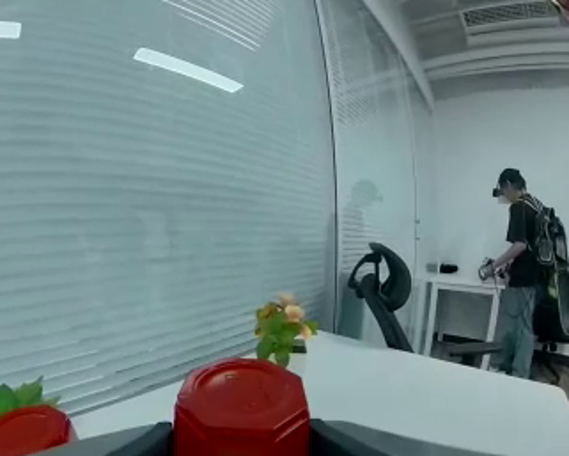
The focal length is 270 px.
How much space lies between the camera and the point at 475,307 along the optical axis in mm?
2308

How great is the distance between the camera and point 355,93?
3.254 feet

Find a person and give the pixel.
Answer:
(530, 261)

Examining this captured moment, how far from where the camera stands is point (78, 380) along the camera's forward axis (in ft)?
0.870

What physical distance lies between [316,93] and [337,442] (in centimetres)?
86.7

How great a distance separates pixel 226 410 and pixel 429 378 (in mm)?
477

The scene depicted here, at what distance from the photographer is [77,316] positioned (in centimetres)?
28.2

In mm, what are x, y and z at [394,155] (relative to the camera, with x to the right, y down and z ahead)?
(531, -361, 1308)

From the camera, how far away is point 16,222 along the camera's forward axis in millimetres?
239

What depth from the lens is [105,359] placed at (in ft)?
0.991

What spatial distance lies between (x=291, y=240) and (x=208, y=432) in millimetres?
603

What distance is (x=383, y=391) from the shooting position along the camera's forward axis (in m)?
0.364

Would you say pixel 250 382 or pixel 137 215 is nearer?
pixel 250 382

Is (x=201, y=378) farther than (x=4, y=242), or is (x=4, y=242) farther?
(x=4, y=242)

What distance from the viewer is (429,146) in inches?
85.48

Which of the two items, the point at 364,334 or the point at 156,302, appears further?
the point at 364,334

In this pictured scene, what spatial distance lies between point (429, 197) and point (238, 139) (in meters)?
1.887

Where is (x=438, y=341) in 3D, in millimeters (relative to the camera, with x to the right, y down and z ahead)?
(1605, 1060, 2414)
